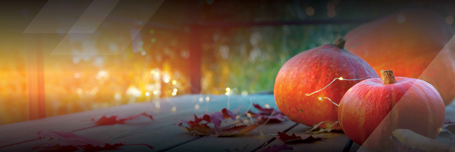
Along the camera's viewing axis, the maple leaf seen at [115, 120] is 26.9 inches out.
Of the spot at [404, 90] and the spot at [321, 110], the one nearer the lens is the spot at [404, 90].
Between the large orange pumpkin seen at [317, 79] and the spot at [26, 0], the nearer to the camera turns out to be the large orange pumpkin seen at [317, 79].
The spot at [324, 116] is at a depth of 21.4 inches.
